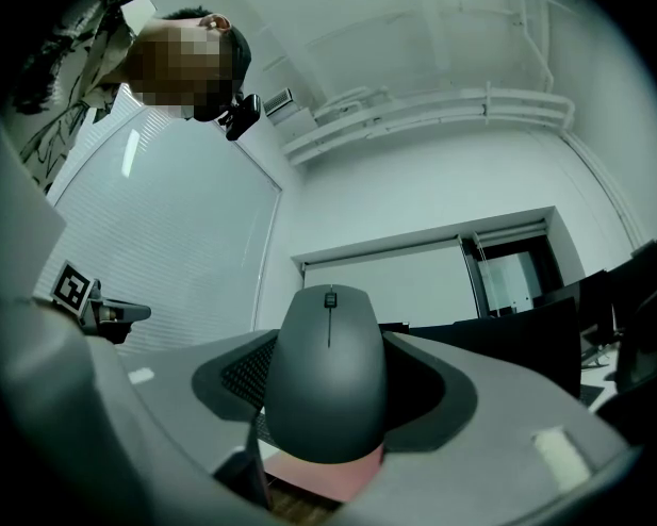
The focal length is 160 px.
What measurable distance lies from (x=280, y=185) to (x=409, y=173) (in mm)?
1131

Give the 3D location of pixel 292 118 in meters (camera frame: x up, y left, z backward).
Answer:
(1.431, 0.371, -1.251)

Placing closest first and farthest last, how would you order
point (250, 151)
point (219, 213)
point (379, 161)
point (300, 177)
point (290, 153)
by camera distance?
point (219, 213) < point (250, 151) < point (379, 161) < point (290, 153) < point (300, 177)

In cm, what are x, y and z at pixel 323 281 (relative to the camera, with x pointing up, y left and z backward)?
(-15.2, 4.3, -130.1)

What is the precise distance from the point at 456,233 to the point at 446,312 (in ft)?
1.77

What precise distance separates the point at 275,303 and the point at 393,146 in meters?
1.83

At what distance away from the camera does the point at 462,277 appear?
84.8 centimetres

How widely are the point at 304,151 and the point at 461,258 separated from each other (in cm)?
168.8

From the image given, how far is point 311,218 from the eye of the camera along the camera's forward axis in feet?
4.70

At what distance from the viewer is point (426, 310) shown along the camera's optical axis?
89.3 cm

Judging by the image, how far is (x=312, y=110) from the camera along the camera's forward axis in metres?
1.28

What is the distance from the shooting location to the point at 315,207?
1.48 meters

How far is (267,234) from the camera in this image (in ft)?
3.92

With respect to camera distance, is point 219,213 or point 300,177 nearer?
point 219,213

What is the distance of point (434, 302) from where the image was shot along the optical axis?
88.3 cm

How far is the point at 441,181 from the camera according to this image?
983 millimetres

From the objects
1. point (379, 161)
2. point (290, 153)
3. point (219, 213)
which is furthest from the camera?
point (290, 153)

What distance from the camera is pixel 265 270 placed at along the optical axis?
109.3 centimetres

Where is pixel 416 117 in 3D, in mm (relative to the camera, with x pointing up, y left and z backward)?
(1254, -759, -979)

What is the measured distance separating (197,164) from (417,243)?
1.52 meters

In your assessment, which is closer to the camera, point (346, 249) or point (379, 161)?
point (346, 249)

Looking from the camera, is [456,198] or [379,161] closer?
[456,198]

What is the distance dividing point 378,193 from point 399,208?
0.801 ft
